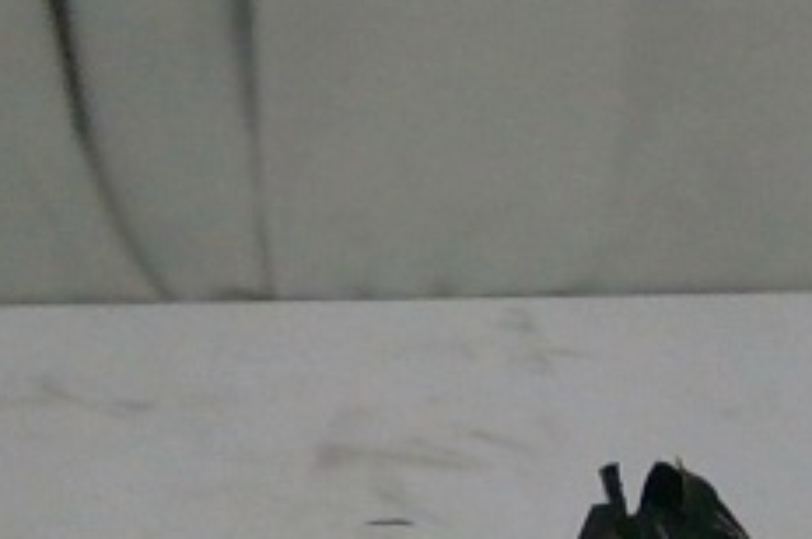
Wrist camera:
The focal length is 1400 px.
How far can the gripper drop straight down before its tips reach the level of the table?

about 263 mm

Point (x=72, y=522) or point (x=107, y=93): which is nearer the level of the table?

point (x=72, y=522)

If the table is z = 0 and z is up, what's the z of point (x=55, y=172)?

about 76 mm

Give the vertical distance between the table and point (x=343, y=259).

about 29 mm

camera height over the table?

about 335 mm

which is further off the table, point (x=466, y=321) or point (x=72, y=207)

point (x=72, y=207)

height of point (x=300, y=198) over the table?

about 60 mm

